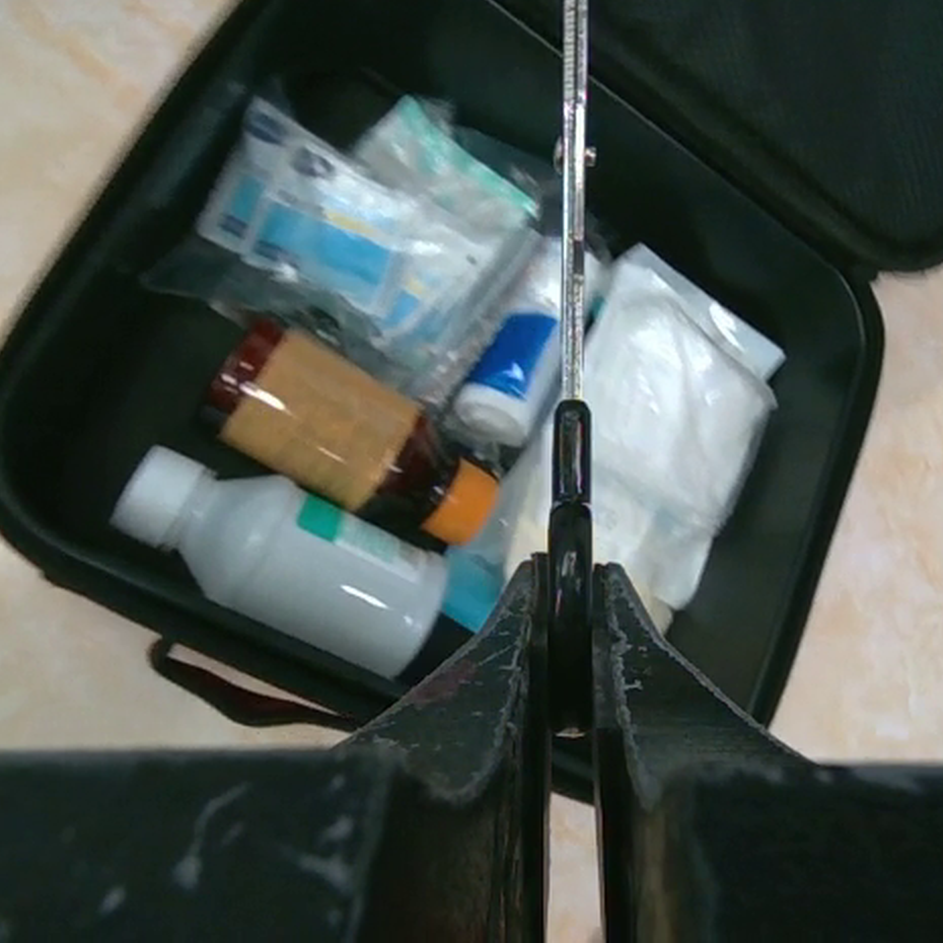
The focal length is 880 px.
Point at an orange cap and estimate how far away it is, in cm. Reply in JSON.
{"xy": [453, 522], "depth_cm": 30.3}
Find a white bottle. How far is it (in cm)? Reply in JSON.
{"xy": [293, 562], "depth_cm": 26.7}
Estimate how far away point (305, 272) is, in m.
0.295
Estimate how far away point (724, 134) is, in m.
0.311
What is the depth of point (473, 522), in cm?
30.7
